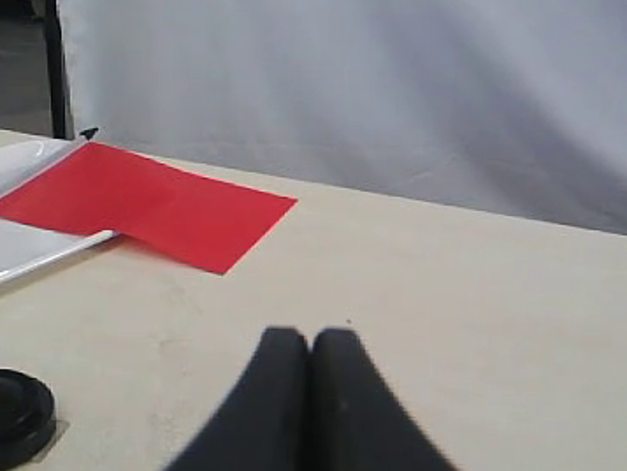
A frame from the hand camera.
The spot at <526, 39> has a depth from the camera of 1042 mm.
The depth offset of the spot at <239, 55> relative to the spot at <383, 322> is 587 mm.
Between the spot at <626, 420> and the spot at <97, 222>, the one lying at greater depth is the spot at <97, 222>.
